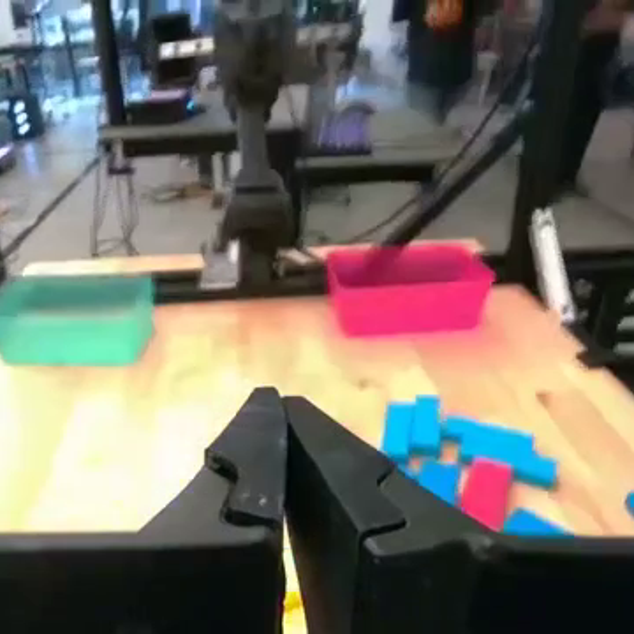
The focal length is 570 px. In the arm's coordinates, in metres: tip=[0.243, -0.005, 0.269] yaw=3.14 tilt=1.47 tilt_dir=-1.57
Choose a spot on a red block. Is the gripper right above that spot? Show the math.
Red block: at (485, 501)
Spot straight below the gripper: below the image
Error right in the image ≈ 0.157 m
Error up in the image ≈ 0.240 m
Image right, in the arm's axes = (cos(yaw), sin(yaw)) = (cos(3.14), sin(3.14)) = (-1.000, 0.002)
Image up, in the arm's axes = (-sin(yaw), cos(yaw)) = (-0.002, -1.000)
Move = error right × image right + error up × image up = 0.157 × (-1.000, 0.002) + 0.240 × (-0.002, -1.000) = (-0.157, -0.240) m
New position = tip + move = (0.243, -0.005) + (-0.157, -0.240) = (0.086, -0.245) m
Length of the move = √((-0.157)² + (-0.240)²) = 0.287 m
Lined up (within 0.02 m)? 0.287 ≥ 0.02, so no
